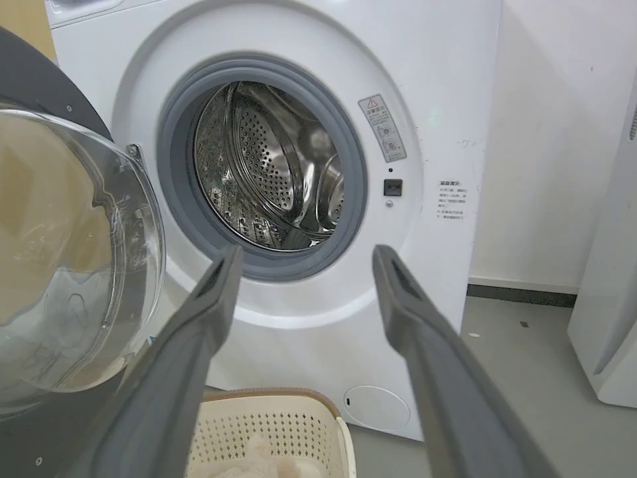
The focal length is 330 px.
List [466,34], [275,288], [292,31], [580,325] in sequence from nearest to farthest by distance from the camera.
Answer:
[466,34], [292,31], [275,288], [580,325]

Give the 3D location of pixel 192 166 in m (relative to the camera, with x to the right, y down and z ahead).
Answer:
(-0.221, -0.127, 0.557)

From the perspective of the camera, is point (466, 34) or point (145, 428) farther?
point (466, 34)

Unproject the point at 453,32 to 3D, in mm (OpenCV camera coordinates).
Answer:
(131, -202, 318)

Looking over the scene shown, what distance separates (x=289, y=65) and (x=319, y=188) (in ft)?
1.497

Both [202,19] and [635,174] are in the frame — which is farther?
[635,174]

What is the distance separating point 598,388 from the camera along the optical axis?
642 mm

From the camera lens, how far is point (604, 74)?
27.12 inches

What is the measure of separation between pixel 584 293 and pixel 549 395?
232 mm

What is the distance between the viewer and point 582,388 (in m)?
0.687

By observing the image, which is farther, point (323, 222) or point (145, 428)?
point (323, 222)

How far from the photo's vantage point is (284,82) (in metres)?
0.396

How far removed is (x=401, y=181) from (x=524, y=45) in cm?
57.7

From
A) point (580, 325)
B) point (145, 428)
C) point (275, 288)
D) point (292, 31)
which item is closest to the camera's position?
point (145, 428)

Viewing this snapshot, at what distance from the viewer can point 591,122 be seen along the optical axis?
2.388ft

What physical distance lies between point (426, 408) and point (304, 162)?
79.8cm

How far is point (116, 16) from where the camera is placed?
42.1 cm

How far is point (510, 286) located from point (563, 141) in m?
0.398

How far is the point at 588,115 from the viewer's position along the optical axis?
724 millimetres

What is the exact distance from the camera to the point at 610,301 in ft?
2.041

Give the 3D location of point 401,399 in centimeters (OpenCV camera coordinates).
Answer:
(13.5, 26.4, 54.4)

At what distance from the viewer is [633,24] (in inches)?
25.28

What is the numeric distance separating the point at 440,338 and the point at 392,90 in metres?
0.352
